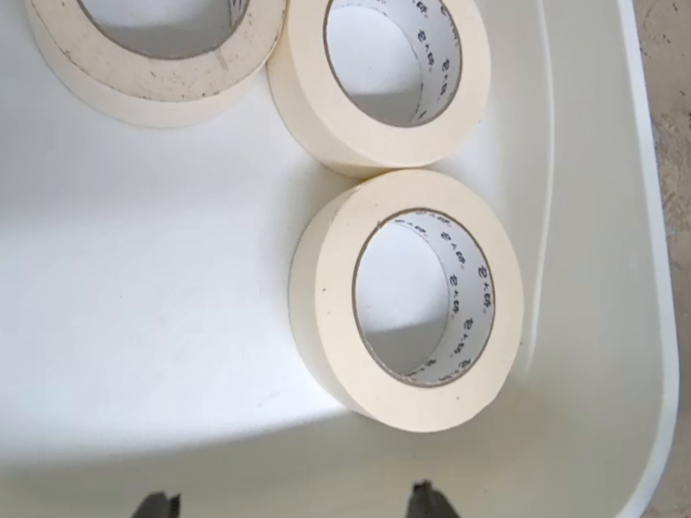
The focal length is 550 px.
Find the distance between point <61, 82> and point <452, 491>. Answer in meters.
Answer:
About 0.256 m apart.
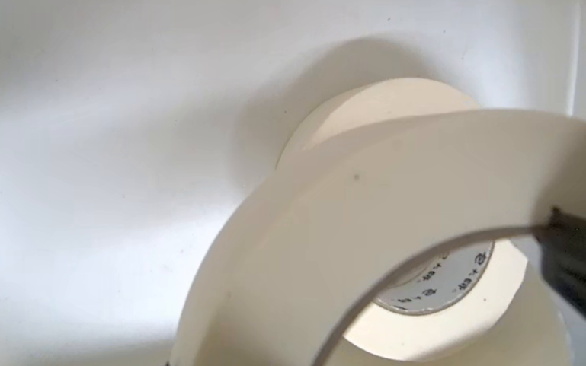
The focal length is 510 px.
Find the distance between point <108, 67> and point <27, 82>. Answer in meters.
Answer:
About 0.037 m apart.
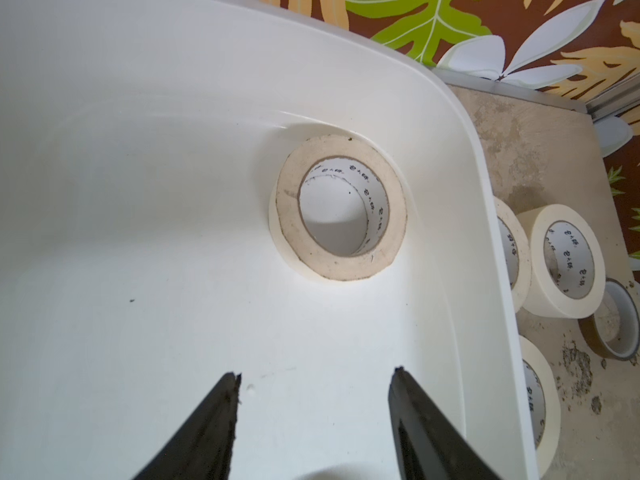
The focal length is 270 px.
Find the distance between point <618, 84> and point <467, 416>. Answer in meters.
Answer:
About 0.564 m apart.
